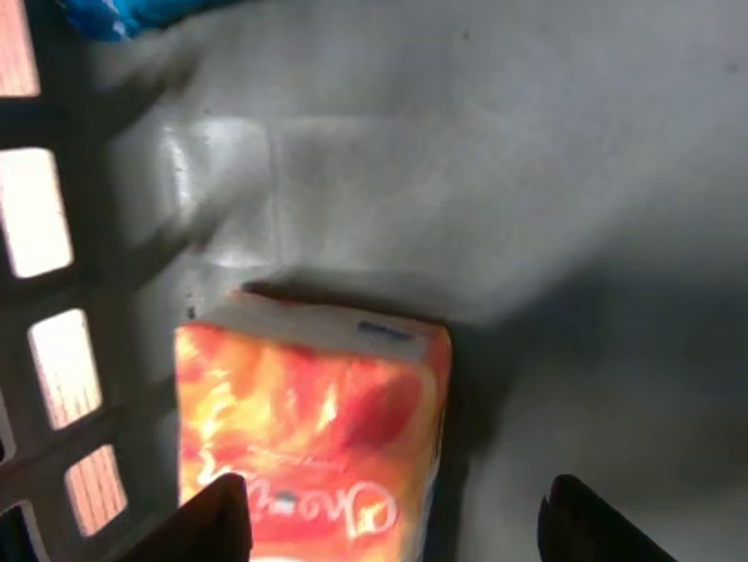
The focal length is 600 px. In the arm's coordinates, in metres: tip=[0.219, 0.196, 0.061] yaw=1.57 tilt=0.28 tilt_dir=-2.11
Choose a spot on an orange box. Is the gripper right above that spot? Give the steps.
Orange box: pixel (311, 380)
Spot straight below the gripper: (409, 449)
Gap right in the image: about -0.019 m
Gap up in the image: about 0.012 m
Image right, in the arm's axes = (cos(yaw), sin(yaw)) = (cos(1.57), sin(1.57)) = (0.001, 1.000)
Image up, in the arm's axes = (-sin(yaw), cos(yaw)) = (-1.000, 0.001)
Move = gap right * image right + gap up * image up = -0.019 * (0.001, 1.000) + 0.012 * (-1.000, 0.001) = (-0.012, -0.019) m
New position = tip + move = (0.219, 0.196) + (-0.012, -0.019) = (0.207, 0.177) m
Length of the move = sqrt((-0.012)^2 + (-0.019)^2) = 0.022 m
Lined up (within 0.02 m)? 0.022 >= 0.02, so no
